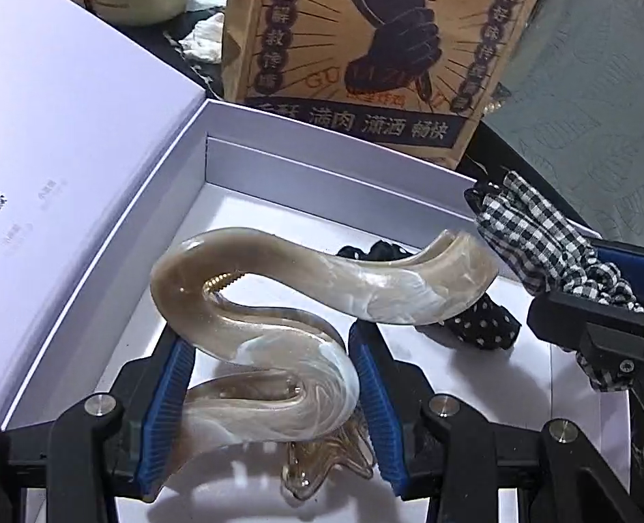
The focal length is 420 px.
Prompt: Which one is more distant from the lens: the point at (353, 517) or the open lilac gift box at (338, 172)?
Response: The open lilac gift box at (338, 172), I'd say.

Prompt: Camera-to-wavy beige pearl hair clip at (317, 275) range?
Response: 102 mm, roughly.

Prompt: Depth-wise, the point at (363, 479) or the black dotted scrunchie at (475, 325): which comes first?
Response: The point at (363, 479) is nearer.

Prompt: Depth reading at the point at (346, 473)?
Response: The camera is 157 mm from the point at (346, 473).

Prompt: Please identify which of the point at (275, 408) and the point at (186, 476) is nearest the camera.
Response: The point at (275, 408) sits closer.

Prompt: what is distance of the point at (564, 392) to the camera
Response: The depth is 188 mm.

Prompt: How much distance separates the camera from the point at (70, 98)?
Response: 131 mm.

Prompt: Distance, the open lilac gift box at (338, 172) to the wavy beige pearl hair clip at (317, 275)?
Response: Straight line: 109 mm.

